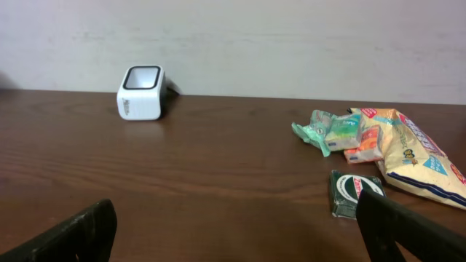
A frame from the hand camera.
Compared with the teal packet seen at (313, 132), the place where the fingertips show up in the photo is lower.
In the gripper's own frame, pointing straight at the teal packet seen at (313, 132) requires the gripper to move down.
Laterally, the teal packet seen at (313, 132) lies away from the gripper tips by 0.145 metres to the right.
